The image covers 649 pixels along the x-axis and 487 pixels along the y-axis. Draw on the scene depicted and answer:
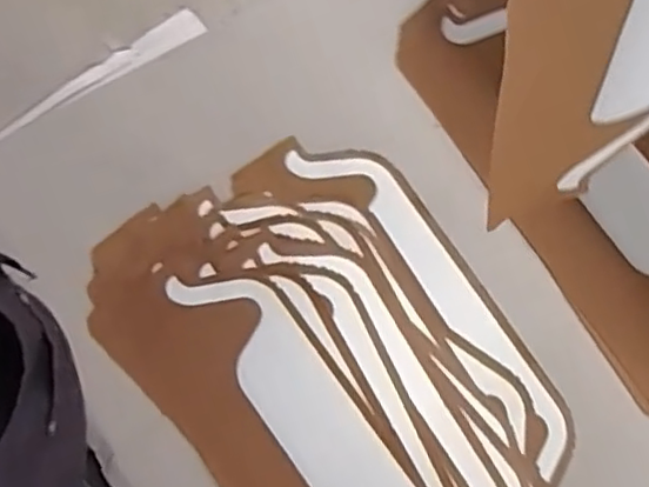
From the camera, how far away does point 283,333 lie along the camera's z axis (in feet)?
2.021

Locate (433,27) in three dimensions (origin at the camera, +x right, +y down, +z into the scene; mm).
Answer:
(102, -199, 690)

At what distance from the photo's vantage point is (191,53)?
713 mm

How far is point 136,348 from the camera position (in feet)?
2.116

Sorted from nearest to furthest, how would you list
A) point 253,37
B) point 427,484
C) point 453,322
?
point 427,484 → point 453,322 → point 253,37

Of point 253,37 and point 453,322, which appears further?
point 253,37

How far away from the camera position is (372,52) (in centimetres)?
68.5

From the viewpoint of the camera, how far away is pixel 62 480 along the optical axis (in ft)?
1.813

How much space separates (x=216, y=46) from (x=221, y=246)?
0.669 feet

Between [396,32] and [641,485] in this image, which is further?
[396,32]

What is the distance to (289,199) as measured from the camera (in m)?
0.678

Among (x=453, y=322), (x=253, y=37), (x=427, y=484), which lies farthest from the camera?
(x=253, y=37)

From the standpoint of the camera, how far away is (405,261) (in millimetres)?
653

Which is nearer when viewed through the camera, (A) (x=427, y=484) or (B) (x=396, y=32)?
(A) (x=427, y=484)

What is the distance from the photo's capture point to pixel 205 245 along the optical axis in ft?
2.118

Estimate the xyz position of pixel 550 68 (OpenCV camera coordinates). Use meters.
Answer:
(0.093, -0.071, 0.301)

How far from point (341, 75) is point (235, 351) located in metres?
0.266

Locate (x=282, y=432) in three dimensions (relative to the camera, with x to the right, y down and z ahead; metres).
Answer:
(-0.033, 0.154, 0.602)

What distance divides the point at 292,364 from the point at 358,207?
156mm

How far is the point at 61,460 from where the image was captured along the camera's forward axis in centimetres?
55.1

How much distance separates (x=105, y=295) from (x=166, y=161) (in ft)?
0.435

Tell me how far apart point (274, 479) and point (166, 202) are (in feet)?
0.861

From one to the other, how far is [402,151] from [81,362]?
33.7 centimetres
